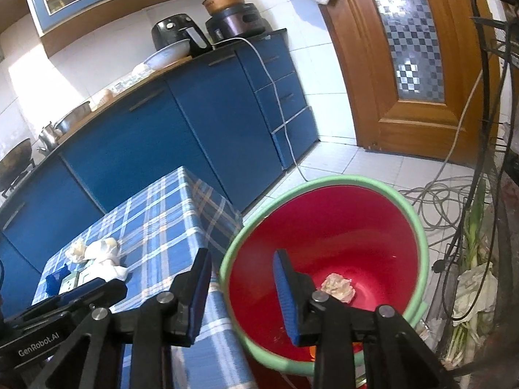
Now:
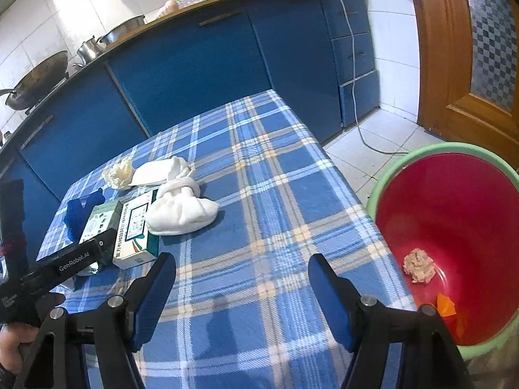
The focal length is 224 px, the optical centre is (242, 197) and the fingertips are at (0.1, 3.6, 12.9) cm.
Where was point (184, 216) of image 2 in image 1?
[107, 279]
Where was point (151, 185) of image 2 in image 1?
[95, 258]
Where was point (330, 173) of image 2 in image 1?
[191, 238]
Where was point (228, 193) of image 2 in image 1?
[136, 260]
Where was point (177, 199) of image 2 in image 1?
[103, 268]
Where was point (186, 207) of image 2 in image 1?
[108, 272]
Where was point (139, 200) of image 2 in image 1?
[88, 270]
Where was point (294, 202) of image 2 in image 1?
[167, 262]
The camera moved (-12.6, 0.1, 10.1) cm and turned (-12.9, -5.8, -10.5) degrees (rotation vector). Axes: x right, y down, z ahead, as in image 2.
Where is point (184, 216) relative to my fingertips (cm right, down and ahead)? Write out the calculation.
Match in image 1: (107, 279)
Lens distortion: too large to triangulate
Depth by eye ~ 19.7 cm
Right of the camera = (x - centre x) * depth / focal length = (184 - 242) * 19.7 / 224 = -5.1 cm
Down from the camera = (y - centre y) * depth / focal length = (216 - 197) * 19.7 / 224 = 1.7 cm
From the fingertips = (right, down, depth) - fingertips = (-5.1, 1.7, 19.7) - (0.1, 3.6, 12.9) = (-5.2, -1.9, 6.8) cm
Between the fingers? no
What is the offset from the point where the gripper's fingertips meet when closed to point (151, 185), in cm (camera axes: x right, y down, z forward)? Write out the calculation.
Match in image 1: (95, 258)
Lens distortion: too large to triangulate
Depth by eye ~ 27.0 cm
Right of the camera ~ -11.7 cm
Down from the camera ~ -1.6 cm
From the fingertips = (right, down, depth) - fingertips = (-11.7, -1.6, 27.0) - (0.1, 3.6, 12.9) = (-11.8, -5.2, 14.1) cm
Between the fingers? no
